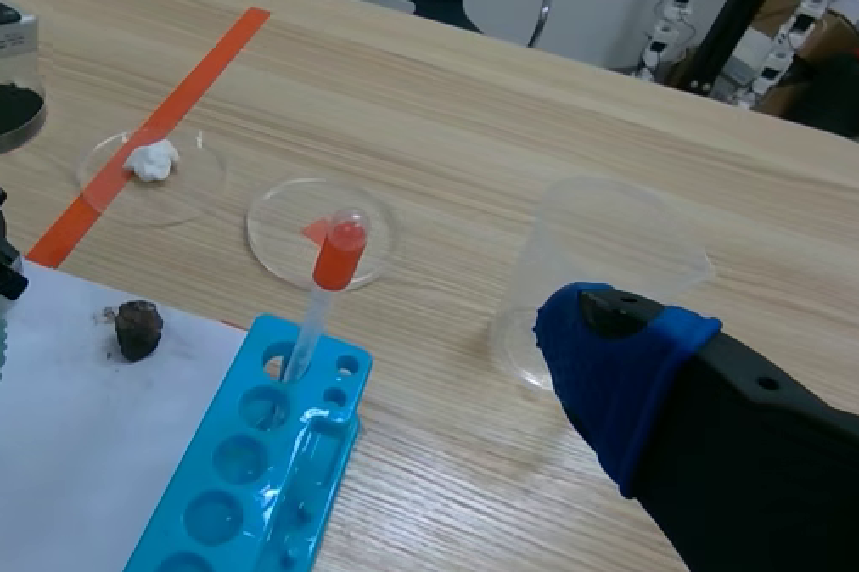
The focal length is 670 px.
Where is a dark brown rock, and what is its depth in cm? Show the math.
Position in the image: (138, 321)
Edge pixels: (134, 301), (145, 357)
Size in the image = √((145 - 134)² + (357 - 301)²) = 57 px
Physical size ≈ 2.9 cm
Depth = focal length × physical size / size in the image = 670 × 2.9 / 57 = 34.1 cm
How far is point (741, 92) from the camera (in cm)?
182.1
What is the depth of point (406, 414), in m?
0.333
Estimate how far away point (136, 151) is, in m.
0.409
